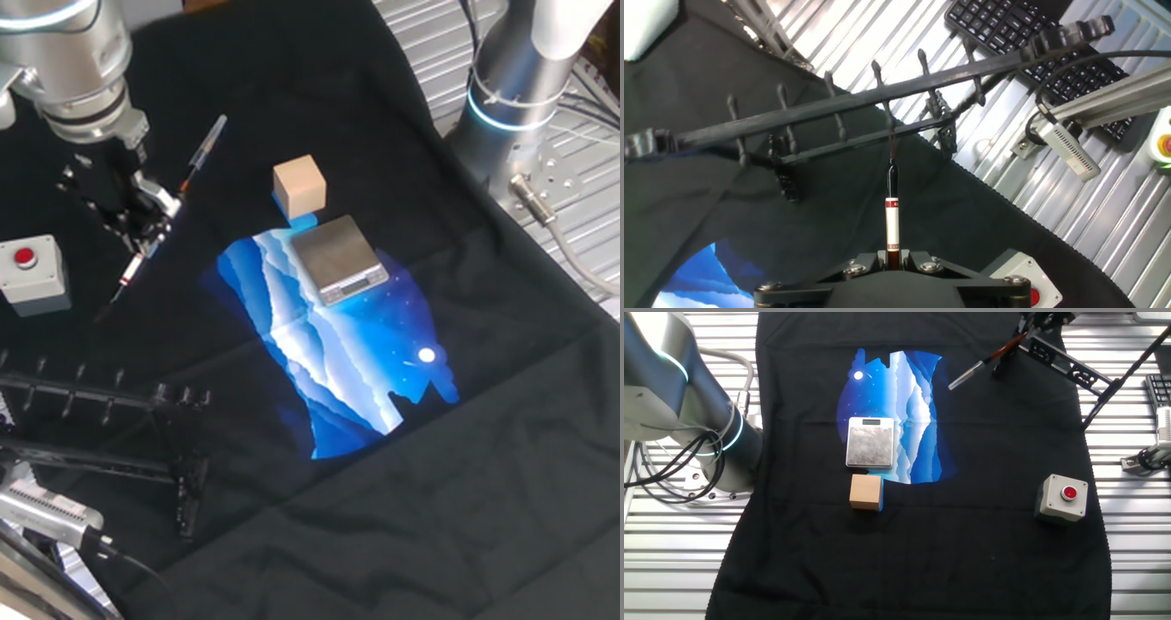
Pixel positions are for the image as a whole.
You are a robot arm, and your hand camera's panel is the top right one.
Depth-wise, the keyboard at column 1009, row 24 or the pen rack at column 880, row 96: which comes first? the pen rack
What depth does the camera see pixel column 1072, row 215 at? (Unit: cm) 63.4 cm
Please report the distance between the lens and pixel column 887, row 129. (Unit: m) 0.624 m
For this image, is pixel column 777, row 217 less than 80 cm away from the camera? yes
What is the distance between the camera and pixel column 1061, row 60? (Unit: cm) 64.0 cm
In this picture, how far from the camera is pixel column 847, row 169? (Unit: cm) 61.3 cm
